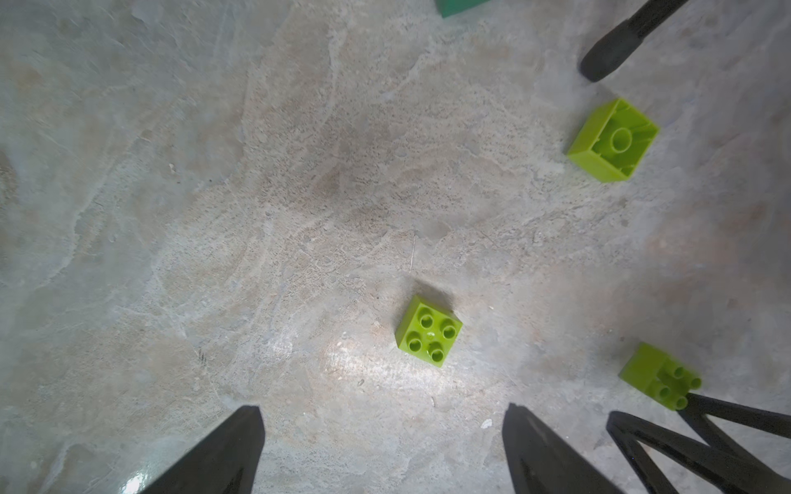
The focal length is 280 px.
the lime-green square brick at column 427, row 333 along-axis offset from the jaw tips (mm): 69
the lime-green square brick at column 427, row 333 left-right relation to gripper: right
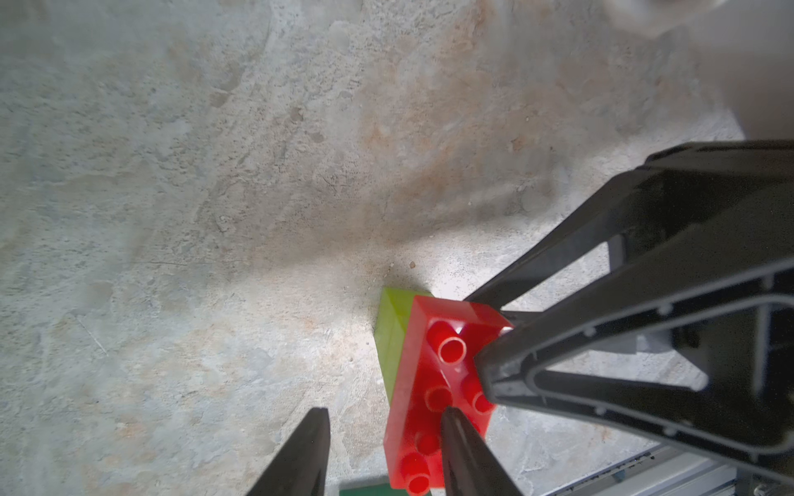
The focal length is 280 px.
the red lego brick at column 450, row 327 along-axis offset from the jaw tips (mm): 7
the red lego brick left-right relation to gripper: right
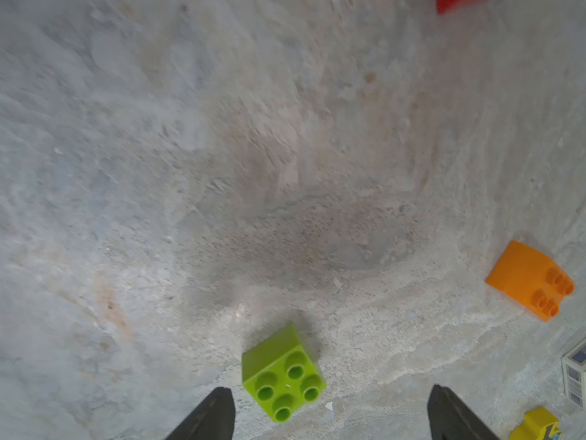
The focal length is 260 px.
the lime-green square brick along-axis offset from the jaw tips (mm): 25
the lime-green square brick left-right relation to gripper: left
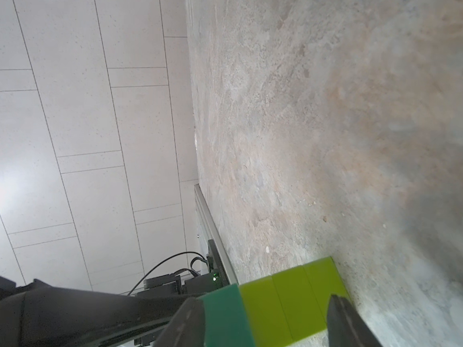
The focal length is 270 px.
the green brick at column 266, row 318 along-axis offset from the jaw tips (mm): 26
